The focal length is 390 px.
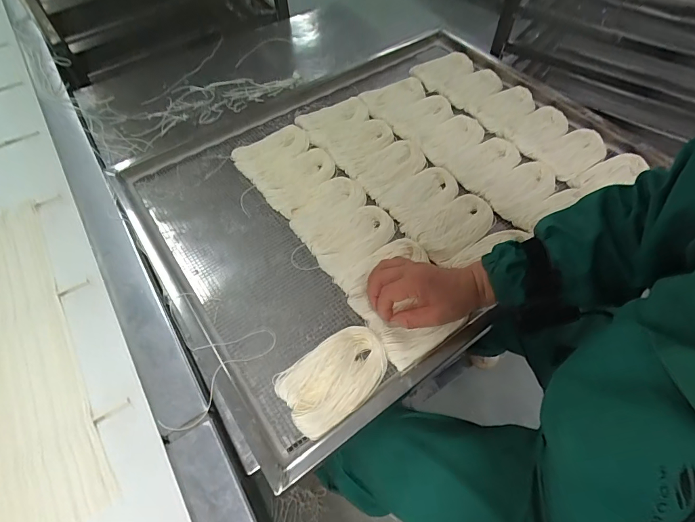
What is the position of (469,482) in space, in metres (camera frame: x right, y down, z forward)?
(0.140, 0.254, 0.447)

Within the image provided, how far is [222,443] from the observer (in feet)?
1.49

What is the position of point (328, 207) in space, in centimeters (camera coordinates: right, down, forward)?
(-3.2, -8.7, 64.1)

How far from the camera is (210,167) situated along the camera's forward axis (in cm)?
71.7

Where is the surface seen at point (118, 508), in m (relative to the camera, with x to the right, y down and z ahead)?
(-0.245, 0.264, 0.417)

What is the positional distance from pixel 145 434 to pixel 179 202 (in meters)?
0.37

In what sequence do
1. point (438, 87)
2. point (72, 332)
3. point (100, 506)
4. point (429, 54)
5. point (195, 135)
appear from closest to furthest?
point (100, 506) → point (72, 332) → point (195, 135) → point (438, 87) → point (429, 54)

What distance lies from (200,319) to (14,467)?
0.812 ft

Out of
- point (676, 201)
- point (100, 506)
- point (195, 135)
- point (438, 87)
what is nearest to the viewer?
point (676, 201)

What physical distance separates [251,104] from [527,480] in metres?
0.83

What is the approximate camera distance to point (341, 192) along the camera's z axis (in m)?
0.67

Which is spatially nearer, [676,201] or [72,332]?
[676,201]

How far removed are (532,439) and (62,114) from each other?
965 mm

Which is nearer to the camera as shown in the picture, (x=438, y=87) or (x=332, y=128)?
(x=332, y=128)

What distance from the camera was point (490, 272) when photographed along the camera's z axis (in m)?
0.47

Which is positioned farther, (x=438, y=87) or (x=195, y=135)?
(x=438, y=87)

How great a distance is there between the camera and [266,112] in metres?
0.82

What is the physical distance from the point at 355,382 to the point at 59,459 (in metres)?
0.35

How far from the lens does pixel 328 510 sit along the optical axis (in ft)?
3.19

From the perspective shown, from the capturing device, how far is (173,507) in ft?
1.36

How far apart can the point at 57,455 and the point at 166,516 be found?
15.0 centimetres

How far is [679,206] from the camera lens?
31.8cm

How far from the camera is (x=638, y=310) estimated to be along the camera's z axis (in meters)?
0.33
